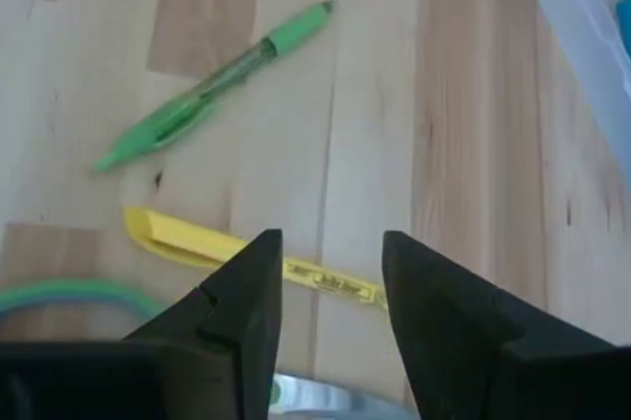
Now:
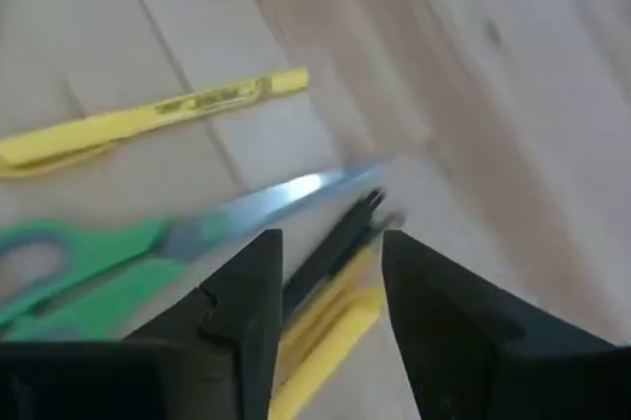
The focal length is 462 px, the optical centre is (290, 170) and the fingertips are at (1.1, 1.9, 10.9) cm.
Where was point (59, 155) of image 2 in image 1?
[189, 252]
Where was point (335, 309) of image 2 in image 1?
out of view
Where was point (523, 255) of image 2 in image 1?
out of view
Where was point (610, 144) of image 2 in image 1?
out of view
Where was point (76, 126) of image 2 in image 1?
[215, 236]
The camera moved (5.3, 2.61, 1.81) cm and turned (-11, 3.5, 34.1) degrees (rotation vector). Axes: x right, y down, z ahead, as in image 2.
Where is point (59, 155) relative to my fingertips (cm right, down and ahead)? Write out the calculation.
In image 1: (189, 252)
Lens distortion: small
Without the rotation = (189, 252) rotated by (11, -3.5, -34.1) degrees = (201, 218)
Parallax in x = 201 − 59 = 142 px
Pixels from centre = 201 − 290 = -89 px
Depth = (focal length × move right − pixels from centre × move ahead) / parallax = (462 × 5.3 − (-89) × 1.81) / 142 = (2448.6 − (-161.09)) / 142 = 2609.69 / 142 = 18.4 cm
Right of the camera = (x − centre x) × depth / focal length = (59 − 290) × 18.4 / 462 = -9.2 cm
Down from the camera = (y − centre y) × depth / focal length = (155 − 170) × 18.4 / 462 = -0.6 cm
Offset = (right, down, depth) − fingertips = (-9.2, -0.6, 18.4) − (1.1, 1.9, 10.9) = (-10.3, -2.5, 7.5) cm
Between the fingers? no
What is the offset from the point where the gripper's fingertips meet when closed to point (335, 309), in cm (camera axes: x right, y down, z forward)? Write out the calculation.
In image 1: out of view, so can't triangulate
Estimated depth ≈ 19.0 cm
Right of the camera = (x − centre x) × depth / focal length = (335 − 290) × 19.0 / 462 = 1.9 cm
Down from the camera = (y − centre y) × depth / focal length = (309 − 170) × 19.0 / 462 = 5.7 cm
Offset = (right, down, depth) − fingertips = (1.9, 5.7, 19.0) − (1.1, 1.9, 10.9) = (0.8, 3.8, 8.1) cm
Between the fingers? no
